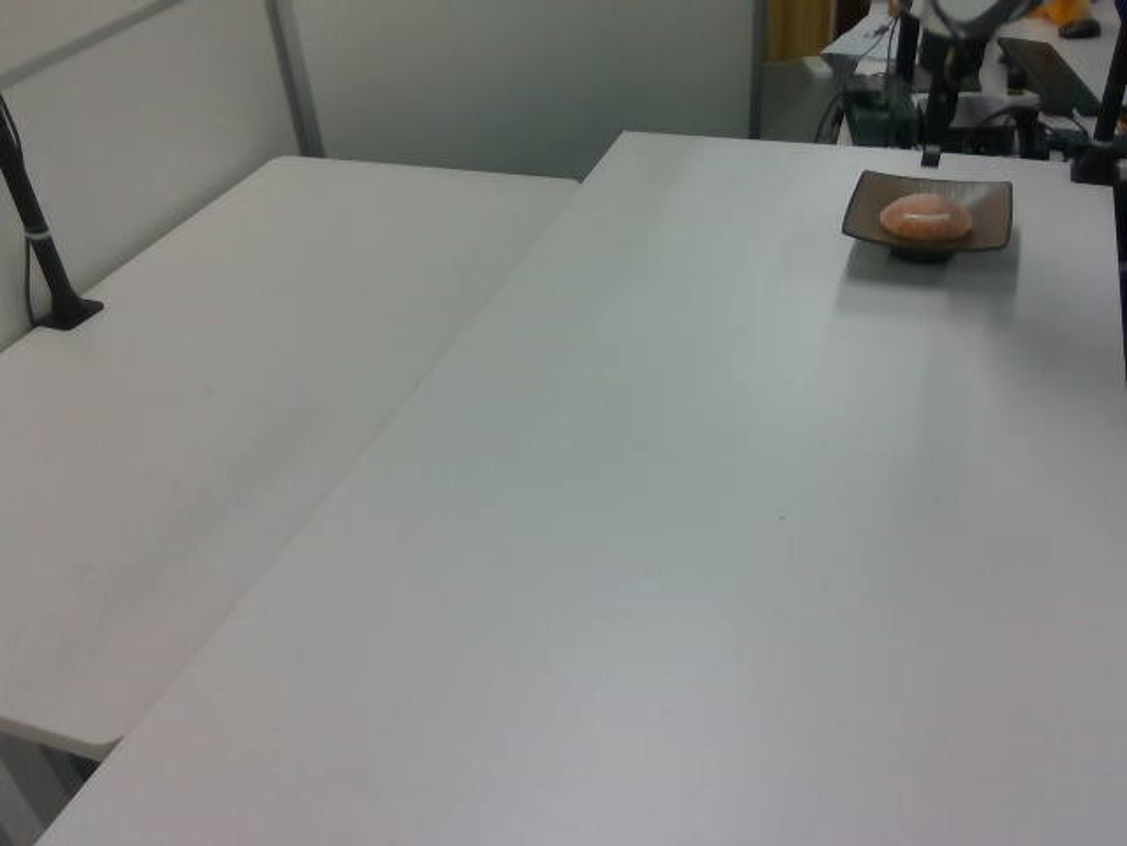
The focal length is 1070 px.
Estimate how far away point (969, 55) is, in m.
1.27
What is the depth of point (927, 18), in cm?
125.6
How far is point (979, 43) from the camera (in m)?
1.26
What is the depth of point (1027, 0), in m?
1.07
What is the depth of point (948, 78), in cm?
128.7
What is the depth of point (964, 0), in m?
1.10
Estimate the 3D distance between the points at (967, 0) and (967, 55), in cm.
18.2
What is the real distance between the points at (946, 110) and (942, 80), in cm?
3.9
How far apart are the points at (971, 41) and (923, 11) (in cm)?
6.6
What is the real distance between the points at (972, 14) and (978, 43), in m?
0.17
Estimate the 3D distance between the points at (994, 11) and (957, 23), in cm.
4.3
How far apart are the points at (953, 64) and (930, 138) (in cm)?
8.8
